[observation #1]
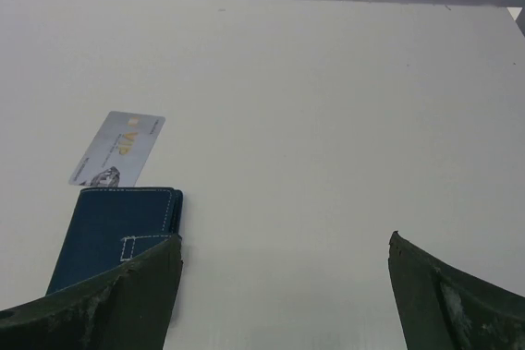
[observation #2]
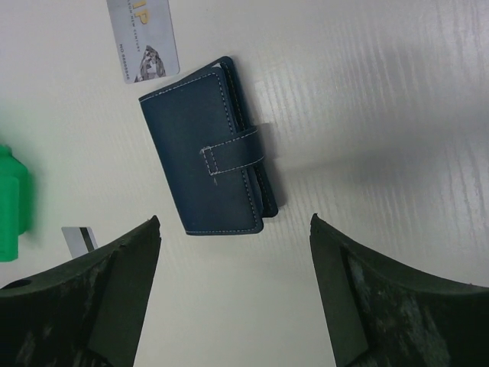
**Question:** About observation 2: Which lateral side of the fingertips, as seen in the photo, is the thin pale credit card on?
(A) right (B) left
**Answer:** (B) left

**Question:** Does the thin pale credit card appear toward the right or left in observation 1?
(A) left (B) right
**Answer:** (A) left

